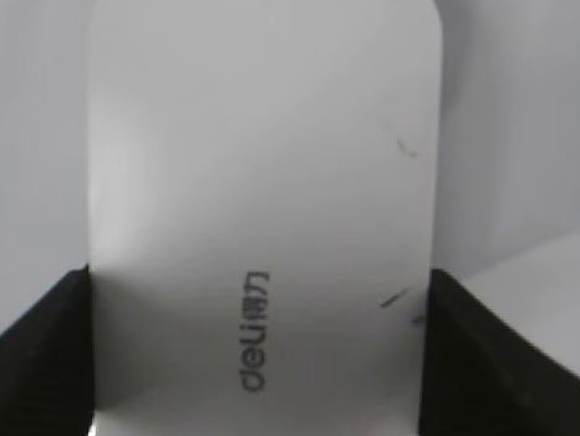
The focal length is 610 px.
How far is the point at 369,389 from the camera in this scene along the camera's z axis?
0.12 metres

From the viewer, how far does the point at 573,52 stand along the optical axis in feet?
0.41

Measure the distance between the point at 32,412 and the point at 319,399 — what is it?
5.2 cm

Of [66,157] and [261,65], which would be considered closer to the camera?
[261,65]

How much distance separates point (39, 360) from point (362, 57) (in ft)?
0.22

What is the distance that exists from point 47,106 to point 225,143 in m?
0.06

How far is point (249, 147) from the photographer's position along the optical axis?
0.10m

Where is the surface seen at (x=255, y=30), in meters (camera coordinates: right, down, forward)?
(-0.006, -0.032, 0.101)

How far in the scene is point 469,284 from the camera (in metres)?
0.14

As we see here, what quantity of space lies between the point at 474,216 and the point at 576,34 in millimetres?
42

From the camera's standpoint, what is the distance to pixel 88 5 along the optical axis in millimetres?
129

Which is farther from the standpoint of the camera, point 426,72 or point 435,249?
point 435,249

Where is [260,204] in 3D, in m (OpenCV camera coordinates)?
(-0.005, -0.002, 0.106)

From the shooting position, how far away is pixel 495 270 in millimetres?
139

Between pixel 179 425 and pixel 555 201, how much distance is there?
9.0cm

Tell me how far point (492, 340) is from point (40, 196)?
0.10 m

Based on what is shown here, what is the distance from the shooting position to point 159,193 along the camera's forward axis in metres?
0.11

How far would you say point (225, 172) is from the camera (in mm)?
105

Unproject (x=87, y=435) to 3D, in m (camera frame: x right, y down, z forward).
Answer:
(-0.038, 0.041, 0.117)

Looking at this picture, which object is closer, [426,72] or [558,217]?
[426,72]

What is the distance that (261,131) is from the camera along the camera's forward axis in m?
0.10
